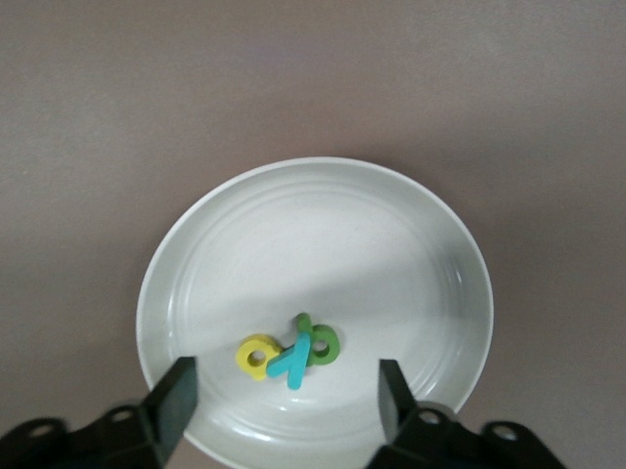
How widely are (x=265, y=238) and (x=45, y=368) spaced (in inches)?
6.24

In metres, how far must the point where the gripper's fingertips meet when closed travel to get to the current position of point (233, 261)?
0.079

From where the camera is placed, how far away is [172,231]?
188 millimetres

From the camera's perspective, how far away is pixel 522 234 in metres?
0.232

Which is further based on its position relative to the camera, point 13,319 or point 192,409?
point 13,319

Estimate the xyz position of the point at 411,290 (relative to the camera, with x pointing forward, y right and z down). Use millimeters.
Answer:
(230, 58, 33)

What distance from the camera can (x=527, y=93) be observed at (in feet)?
0.696

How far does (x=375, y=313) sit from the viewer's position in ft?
0.764

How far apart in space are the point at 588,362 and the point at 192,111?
0.302m

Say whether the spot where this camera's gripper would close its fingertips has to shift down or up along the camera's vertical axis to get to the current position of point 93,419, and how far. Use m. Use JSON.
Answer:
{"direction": "down", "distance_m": 0.058}

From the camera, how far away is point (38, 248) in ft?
0.694

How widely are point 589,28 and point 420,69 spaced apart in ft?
0.317

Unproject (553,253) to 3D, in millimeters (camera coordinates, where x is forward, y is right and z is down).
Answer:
(237, 150, 11)

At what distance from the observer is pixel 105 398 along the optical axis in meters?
0.237

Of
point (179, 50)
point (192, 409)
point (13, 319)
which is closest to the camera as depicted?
point (192, 409)

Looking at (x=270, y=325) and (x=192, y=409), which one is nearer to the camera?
(x=192, y=409)

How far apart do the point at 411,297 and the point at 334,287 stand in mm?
48

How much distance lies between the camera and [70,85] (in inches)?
7.62

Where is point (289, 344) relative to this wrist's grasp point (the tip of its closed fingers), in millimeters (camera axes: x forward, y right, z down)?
(69, -5, 7)

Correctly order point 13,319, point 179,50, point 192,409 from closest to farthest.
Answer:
point 192,409
point 179,50
point 13,319

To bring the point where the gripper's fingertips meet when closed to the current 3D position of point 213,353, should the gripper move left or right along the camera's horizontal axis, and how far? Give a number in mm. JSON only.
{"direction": "left", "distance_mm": 51}

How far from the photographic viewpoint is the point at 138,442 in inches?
3.92

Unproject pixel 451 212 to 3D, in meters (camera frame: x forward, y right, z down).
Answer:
(0.197, 0.071, -0.012)

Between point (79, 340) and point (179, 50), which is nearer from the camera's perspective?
point (179, 50)

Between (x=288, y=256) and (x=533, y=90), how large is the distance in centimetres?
16.8

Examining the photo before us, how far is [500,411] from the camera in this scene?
0.262 metres

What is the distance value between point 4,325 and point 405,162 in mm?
253
